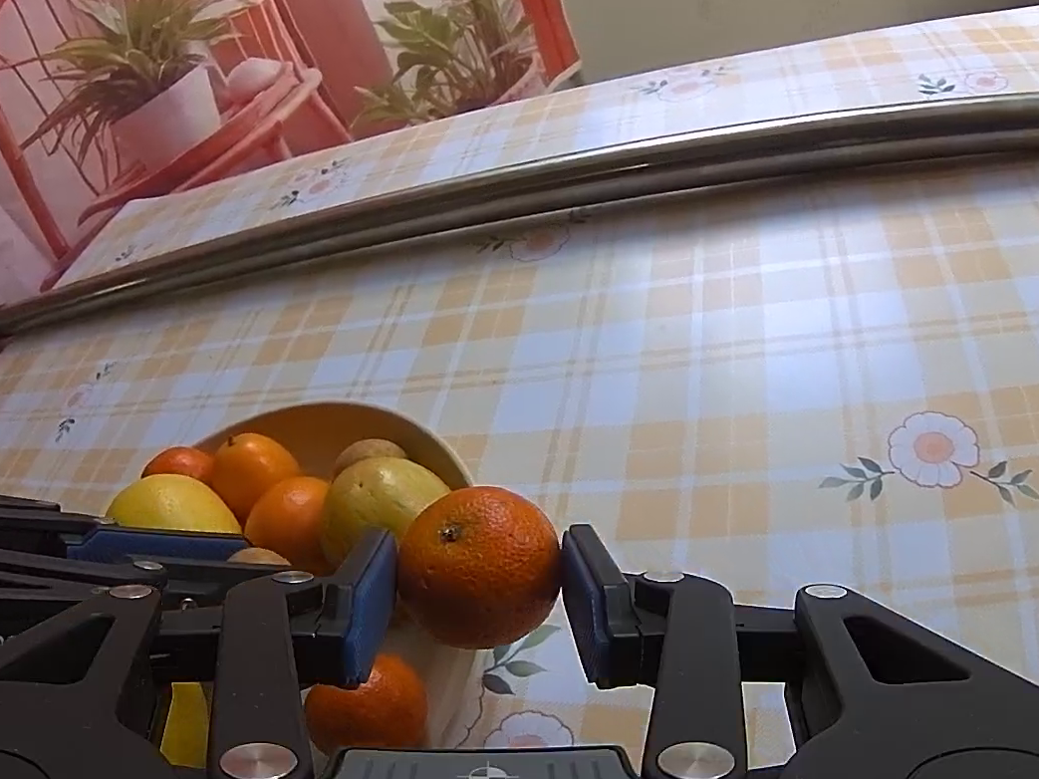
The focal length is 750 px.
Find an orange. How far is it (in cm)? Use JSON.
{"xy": [476, 561], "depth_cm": 12.6}
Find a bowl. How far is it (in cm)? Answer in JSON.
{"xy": [316, 430], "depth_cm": 29.4}
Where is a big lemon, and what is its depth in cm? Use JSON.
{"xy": [177, 502], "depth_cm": 24.1}
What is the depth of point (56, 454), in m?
0.41
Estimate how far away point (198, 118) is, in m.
0.84
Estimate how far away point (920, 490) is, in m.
0.20
